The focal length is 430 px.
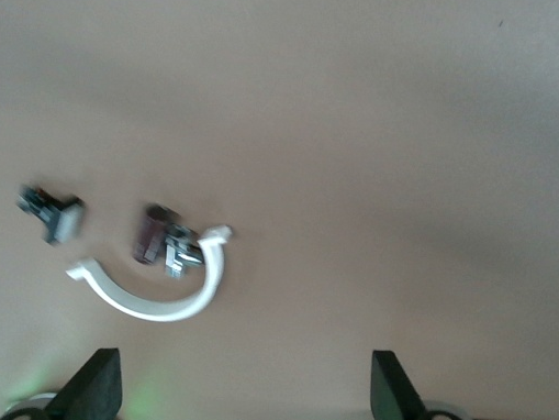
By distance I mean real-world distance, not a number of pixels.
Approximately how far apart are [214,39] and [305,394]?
0.44m

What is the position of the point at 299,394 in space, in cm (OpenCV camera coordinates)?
(2.5, 23.9, 55.0)

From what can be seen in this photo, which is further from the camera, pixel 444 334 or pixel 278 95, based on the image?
pixel 444 334

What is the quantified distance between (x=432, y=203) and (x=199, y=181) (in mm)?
229

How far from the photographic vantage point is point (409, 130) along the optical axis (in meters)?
0.38

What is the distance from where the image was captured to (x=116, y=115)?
0.41 m

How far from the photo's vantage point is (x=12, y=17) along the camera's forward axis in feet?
1.23

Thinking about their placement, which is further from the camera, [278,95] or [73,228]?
[73,228]

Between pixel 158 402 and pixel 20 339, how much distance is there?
8.19 inches

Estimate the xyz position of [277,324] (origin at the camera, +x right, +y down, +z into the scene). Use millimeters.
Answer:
(-3, 135, 501)

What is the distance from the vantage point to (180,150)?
41.5cm

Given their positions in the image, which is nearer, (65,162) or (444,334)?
(65,162)

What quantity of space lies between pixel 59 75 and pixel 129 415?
48.0 centimetres

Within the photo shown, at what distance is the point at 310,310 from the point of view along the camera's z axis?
48.5cm

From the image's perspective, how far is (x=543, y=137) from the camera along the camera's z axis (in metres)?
0.37

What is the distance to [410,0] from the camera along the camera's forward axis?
1.095ft

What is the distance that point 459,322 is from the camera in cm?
46.8
